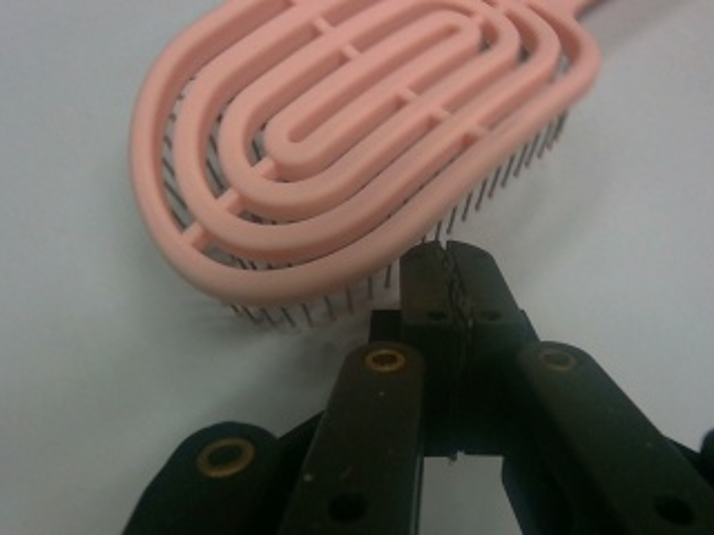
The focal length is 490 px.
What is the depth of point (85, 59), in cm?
15.0
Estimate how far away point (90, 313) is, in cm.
11.9
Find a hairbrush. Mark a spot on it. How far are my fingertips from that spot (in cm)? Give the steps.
Where the fingertips would meet: pixel (438, 300), depth ≈ 11.4 cm
Hairbrush: pixel (342, 117), depth ≈ 10.6 cm
Forward = object depth − fingertip depth = 10.6 − 11.4 = -0.8 cm
Right of the fingertips ≈ -2.2 cm
Down from the fingertips ≈ -4.0 cm
Straight-line distance = √(forward² + right² + down²) = √((-0.8)² + (-2.2)² + (-4.0)²) = 4.6 cm
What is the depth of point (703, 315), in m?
0.127
